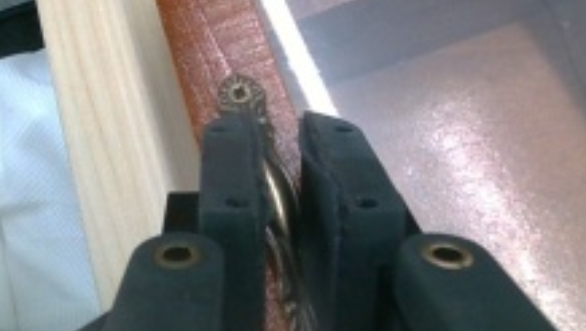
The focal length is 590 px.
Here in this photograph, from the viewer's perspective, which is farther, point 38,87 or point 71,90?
point 38,87

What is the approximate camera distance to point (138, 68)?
0.764 ft

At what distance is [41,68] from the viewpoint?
12.33 inches

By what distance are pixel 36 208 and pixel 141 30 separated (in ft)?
0.384

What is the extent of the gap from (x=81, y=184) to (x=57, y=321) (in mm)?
101

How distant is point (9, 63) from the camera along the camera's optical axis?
0.318 metres

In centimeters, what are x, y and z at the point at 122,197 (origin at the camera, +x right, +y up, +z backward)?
(-6.4, -1.2, -21.5)

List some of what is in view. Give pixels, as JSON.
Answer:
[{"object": "brass latch", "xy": [275, 208]}]

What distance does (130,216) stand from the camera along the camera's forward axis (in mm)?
212

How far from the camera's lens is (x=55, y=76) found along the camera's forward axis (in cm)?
23.7

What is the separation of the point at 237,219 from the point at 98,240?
0.473 feet

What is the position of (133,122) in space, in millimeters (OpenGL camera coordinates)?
(-63, 17, -225)

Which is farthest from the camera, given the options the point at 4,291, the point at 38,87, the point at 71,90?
the point at 38,87

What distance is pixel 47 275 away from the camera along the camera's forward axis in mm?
286

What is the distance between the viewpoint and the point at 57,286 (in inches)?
11.25

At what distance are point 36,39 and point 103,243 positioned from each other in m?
0.270

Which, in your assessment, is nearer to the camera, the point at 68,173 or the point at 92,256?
the point at 92,256

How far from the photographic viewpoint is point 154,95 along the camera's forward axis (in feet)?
0.748
